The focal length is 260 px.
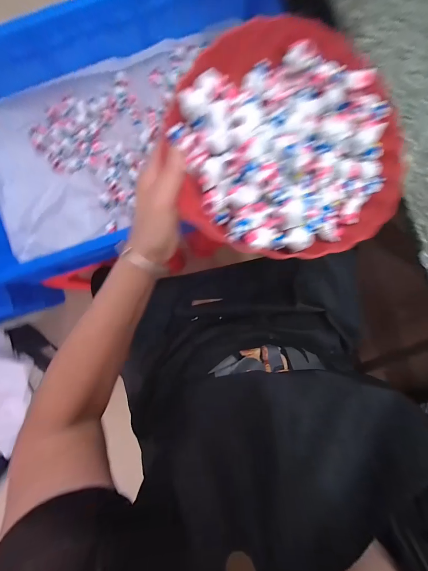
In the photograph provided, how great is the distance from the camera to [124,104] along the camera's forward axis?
53.1cm

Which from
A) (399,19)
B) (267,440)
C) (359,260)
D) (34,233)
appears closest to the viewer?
(267,440)

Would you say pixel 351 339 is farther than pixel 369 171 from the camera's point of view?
Yes

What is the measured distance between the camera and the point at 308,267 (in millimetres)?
433

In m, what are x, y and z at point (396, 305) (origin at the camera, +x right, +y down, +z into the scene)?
(0.733, 0.080, 1.037)

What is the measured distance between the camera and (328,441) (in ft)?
0.555

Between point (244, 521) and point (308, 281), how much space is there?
0.349 m

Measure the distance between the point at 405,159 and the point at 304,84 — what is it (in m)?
0.160

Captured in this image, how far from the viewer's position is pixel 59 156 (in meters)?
0.535

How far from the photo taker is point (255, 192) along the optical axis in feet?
0.806

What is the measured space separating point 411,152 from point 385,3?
179 mm

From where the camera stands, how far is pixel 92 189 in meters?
0.558

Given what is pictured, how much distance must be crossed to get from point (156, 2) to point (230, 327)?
2.097 feet

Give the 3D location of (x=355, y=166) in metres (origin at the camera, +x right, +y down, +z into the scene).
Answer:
(0.156, -0.131, 0.285)

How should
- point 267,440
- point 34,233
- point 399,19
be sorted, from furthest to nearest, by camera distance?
point 34,233 > point 399,19 > point 267,440

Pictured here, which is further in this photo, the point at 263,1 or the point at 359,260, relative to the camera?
the point at 359,260

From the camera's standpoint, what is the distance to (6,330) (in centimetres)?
87.5

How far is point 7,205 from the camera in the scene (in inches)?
19.14

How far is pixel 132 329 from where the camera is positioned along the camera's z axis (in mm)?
286

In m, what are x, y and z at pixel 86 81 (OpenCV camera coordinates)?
(-0.250, -0.400, 0.506)

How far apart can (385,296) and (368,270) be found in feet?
0.412

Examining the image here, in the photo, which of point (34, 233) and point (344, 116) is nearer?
point (344, 116)

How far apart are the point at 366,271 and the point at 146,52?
3.507 ft
